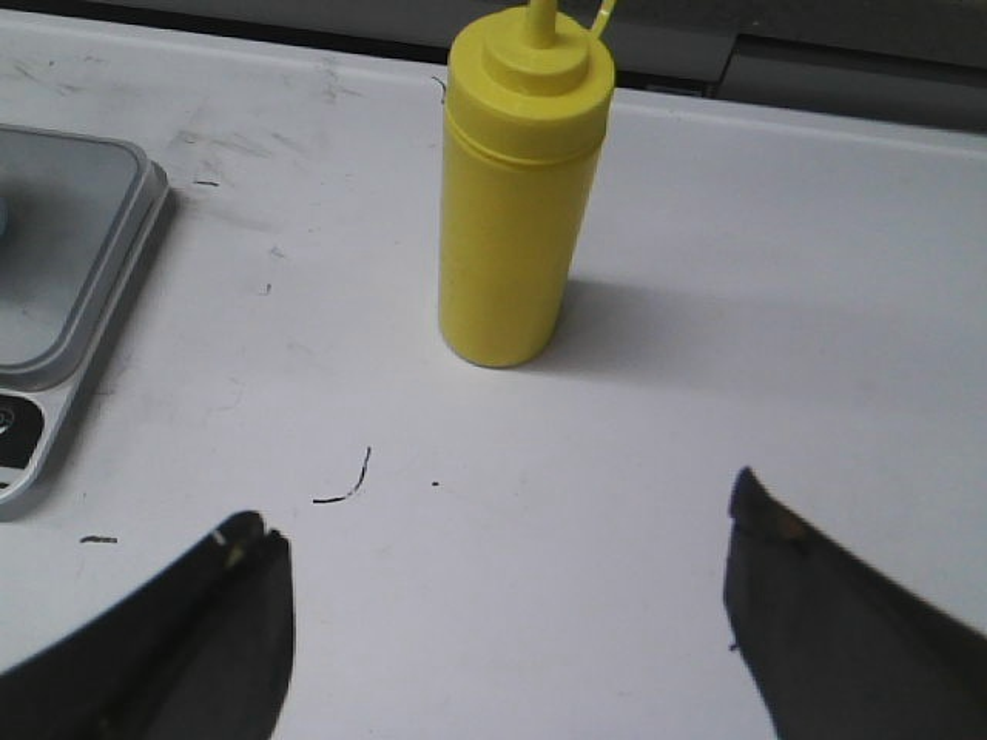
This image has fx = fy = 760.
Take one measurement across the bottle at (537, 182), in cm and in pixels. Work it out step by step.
True span ≈ 5.7 cm
Opposite edges: (443, 179), (590, 185)
Span in the image = sqrt((590 - 443)^2 + (185 - 179)^2) = 147 px
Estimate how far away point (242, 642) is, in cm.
9.7
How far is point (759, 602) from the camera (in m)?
0.102
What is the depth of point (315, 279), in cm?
41.5
